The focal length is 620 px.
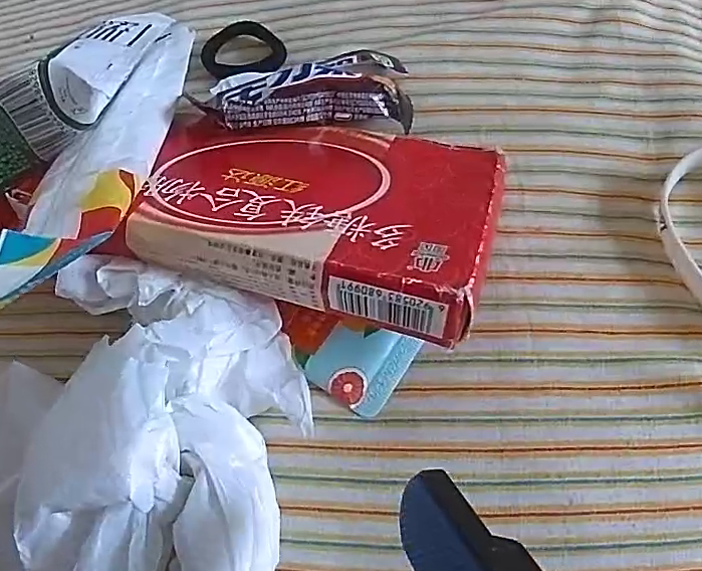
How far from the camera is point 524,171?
21.7cm

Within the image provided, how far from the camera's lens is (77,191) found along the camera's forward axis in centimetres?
15.1

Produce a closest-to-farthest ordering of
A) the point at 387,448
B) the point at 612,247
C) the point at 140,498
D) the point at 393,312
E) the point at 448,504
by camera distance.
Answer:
1. the point at 448,504
2. the point at 140,498
3. the point at 393,312
4. the point at 387,448
5. the point at 612,247

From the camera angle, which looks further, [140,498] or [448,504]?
[140,498]

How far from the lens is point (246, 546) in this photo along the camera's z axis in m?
0.14

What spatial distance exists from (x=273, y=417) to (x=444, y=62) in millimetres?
158

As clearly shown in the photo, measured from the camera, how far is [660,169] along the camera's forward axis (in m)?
0.21

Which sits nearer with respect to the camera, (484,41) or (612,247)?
(612,247)

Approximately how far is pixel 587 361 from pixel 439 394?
4.8 cm

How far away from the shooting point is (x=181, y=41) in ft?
0.78

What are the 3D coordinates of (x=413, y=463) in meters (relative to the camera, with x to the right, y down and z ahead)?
(0.019, 0.051, 0.174)

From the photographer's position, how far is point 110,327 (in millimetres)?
207

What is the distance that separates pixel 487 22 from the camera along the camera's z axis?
9.96 inches

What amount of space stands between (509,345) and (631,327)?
4.2cm

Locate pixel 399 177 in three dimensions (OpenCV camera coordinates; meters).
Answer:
(0.016, -0.033, 0.189)

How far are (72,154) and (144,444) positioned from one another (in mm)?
99

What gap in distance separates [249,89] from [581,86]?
0.440 feet

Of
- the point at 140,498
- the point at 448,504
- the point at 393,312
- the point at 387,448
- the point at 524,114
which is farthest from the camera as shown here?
the point at 524,114

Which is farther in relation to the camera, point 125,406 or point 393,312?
point 393,312

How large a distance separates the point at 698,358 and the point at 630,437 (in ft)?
0.12

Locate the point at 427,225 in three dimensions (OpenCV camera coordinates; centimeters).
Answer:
(2.1, -1.6, 17.0)

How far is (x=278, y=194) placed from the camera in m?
0.18

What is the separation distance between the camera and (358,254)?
6.24 inches
